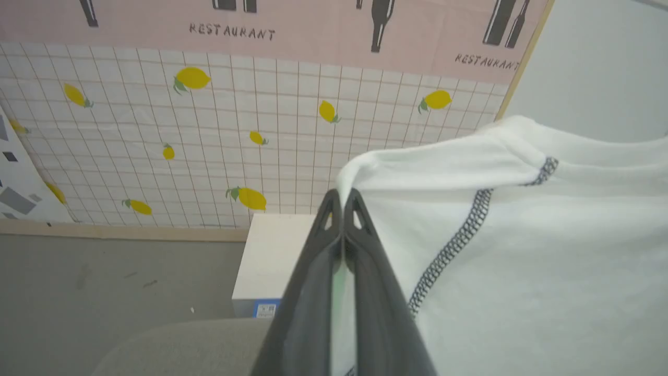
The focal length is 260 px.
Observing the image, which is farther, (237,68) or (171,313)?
(171,313)

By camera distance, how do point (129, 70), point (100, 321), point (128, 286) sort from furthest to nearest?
1. point (128, 286)
2. point (100, 321)
3. point (129, 70)

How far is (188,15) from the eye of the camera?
19.86 inches

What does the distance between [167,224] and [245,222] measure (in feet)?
0.822

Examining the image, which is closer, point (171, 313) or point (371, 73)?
point (371, 73)

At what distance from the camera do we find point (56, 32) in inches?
19.34

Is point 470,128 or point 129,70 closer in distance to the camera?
point 129,70

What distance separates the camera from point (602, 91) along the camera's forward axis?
0.691 metres

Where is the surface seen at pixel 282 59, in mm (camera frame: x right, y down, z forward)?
(-111, -264, 571)

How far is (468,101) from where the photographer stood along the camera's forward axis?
66.6 cm

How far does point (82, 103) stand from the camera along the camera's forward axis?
1.906 ft

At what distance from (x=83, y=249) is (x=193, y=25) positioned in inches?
32.20

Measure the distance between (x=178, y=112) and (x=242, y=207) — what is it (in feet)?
1.072

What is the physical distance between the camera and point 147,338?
346mm

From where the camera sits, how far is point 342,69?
0.595m

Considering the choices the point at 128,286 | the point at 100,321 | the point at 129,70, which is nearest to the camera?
the point at 129,70

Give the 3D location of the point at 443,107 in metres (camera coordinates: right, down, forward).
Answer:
(0.289, -0.184, 0.671)

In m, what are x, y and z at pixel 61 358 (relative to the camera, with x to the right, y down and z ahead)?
(-0.657, 0.438, 0.570)

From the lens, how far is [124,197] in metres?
0.748

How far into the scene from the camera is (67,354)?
1.900ft

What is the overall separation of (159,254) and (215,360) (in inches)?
25.73

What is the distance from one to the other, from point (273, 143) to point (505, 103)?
0.628m

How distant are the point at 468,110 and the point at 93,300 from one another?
1158 millimetres
